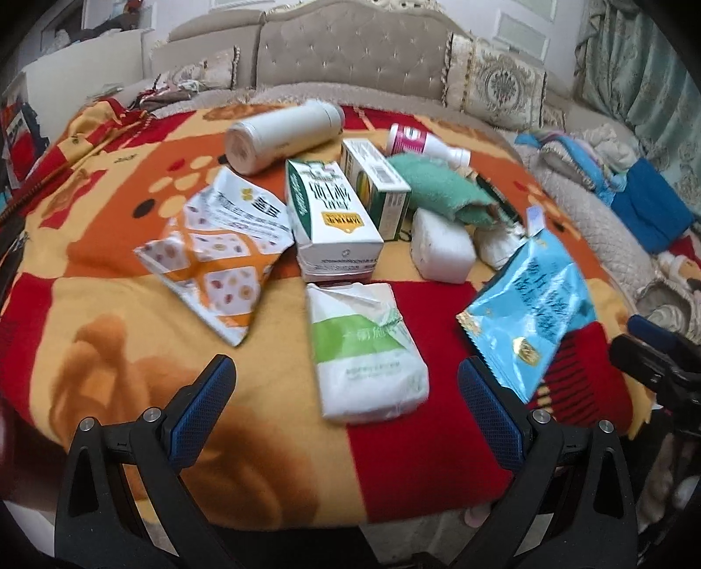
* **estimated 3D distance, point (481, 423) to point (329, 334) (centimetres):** 8
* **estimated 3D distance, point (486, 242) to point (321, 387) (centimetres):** 18
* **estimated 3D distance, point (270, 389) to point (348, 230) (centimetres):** 10
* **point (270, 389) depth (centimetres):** 13
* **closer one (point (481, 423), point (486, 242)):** point (481, 423)
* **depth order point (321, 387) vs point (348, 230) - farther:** point (348, 230)
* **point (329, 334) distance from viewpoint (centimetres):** 13
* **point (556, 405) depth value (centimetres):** 13
